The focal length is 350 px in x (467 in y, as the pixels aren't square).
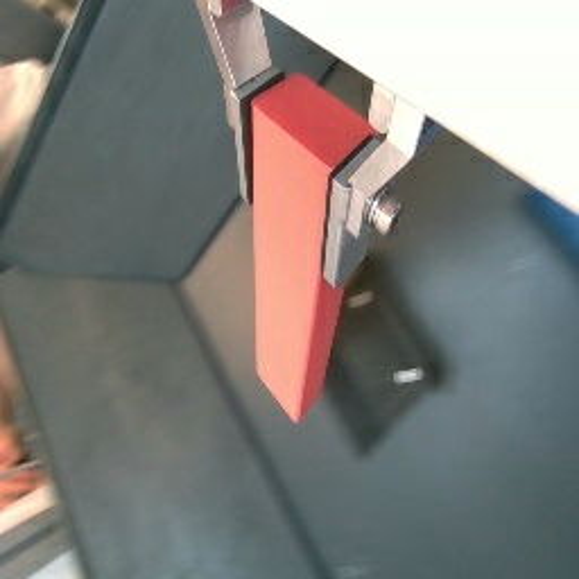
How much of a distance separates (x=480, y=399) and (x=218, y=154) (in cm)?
34.7

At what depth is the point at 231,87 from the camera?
128mm

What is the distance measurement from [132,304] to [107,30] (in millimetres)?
248

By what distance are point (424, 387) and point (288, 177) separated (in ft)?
0.94

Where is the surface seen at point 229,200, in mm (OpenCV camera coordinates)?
(-68, -85, 450)

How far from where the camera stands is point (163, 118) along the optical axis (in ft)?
1.32

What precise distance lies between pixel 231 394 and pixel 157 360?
103 millimetres

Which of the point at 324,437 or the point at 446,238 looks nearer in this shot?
the point at 446,238

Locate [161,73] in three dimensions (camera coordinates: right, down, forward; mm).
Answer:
(-132, -176, 381)

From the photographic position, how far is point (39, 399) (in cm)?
41.8

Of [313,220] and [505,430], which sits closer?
[313,220]

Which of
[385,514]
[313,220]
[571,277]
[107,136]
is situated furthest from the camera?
[107,136]

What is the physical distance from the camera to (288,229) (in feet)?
0.46

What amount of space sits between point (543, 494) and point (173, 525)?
0.38 meters

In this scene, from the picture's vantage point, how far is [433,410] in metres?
0.36

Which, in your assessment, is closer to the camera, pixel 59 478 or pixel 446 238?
pixel 446 238

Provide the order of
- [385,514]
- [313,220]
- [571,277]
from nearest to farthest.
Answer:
[313,220] → [571,277] → [385,514]

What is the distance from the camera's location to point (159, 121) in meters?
0.40

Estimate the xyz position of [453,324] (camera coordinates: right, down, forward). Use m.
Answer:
(0.169, 0.026, 0.348)

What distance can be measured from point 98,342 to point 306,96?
424mm

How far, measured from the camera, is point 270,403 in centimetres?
43.7

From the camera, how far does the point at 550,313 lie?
0.31 metres

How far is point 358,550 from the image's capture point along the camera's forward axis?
0.39 meters
